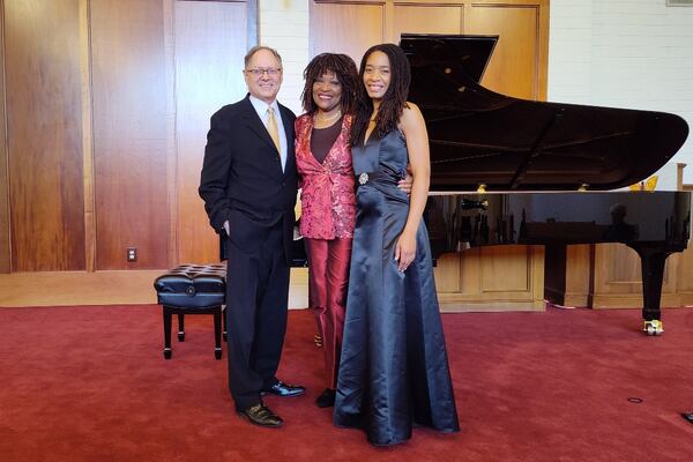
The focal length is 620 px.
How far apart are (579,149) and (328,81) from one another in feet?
7.82

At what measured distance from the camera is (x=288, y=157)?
251 centimetres

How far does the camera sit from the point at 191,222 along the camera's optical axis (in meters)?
5.29

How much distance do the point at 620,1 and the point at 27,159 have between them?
17.2ft

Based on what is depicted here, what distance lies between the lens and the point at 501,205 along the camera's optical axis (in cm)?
375

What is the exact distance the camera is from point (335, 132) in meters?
2.44

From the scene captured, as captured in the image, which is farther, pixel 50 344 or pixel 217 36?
pixel 217 36

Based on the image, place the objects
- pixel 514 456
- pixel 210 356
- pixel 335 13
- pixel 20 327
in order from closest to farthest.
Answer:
pixel 514 456 < pixel 210 356 < pixel 20 327 < pixel 335 13

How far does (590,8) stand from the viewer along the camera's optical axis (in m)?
5.22

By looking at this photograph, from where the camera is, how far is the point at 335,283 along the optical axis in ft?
8.11

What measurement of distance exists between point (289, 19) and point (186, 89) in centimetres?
103

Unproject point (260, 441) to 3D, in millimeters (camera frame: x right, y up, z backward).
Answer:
(-319, -782, -2314)

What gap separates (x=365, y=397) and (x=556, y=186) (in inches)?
105

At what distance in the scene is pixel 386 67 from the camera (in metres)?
2.28

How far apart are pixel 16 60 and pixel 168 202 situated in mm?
1673

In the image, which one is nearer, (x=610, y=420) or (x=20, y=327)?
(x=610, y=420)

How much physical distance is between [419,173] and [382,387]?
789 mm

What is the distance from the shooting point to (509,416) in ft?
8.48

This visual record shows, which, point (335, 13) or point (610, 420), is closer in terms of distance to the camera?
point (610, 420)

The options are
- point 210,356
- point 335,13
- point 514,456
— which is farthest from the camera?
point 335,13

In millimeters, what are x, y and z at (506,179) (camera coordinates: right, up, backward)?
(1097, 352, -4277)

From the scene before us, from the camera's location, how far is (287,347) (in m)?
3.76

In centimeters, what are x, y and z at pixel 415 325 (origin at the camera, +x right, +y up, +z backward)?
(26, -35, -233)
